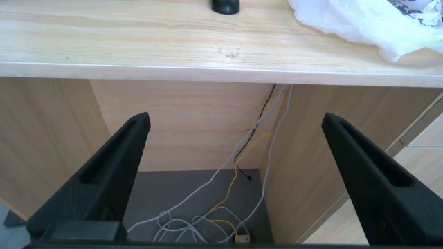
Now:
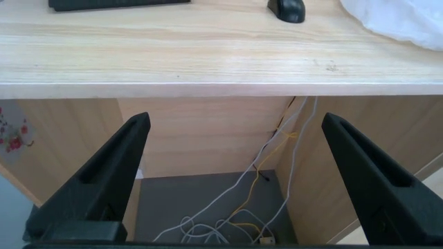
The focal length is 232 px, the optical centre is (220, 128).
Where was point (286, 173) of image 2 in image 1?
[266, 171]
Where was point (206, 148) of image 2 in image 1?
[185, 143]
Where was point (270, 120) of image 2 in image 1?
[248, 117]
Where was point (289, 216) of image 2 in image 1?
[268, 215]
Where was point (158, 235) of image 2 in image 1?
[132, 226]
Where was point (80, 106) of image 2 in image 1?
[38, 95]
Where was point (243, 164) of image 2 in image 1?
[223, 162]
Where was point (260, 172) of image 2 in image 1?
[242, 171]
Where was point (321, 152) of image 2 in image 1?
[293, 150]
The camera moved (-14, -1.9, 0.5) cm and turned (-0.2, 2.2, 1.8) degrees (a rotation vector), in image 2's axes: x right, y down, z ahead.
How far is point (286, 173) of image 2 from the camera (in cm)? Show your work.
Same point in image 1: (266, 171)
Lens distortion: small
Without the rotation = (266, 171) rotated by (0.2, -2.2, -1.8) degrees = (258, 169)
Shift in x = 258 − 286 = -28 px
Pixels from centre = 258 − 220 = 38 px
Depth = (focal length × move right − pixels from centre × move ahead) ÷ shift = (232 × (-14) − 38 × 0.5) ÷ (-28) = (-3248 − 19) ÷ (-28) = -3267 ÷ (-28) = 116.7 cm
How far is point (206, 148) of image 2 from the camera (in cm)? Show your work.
Same point in image 1: (185, 143)
Lens distortion: small
Without the rotation = (185, 143) rotated by (0.2, -2.2, -1.8) degrees = (176, 144)
Shift in x = 176 − 206 = -30 px
Pixels from centre = 176 − 220 = -44 px
Depth = (focal length × move right − pixels from centre × move ahead) ÷ shift = (232 × (-14) − (-44) × 0.5) ÷ (-30) = (-3248 − (-22)) ÷ (-30) = -3226 ÷ (-30) = 107.5 cm
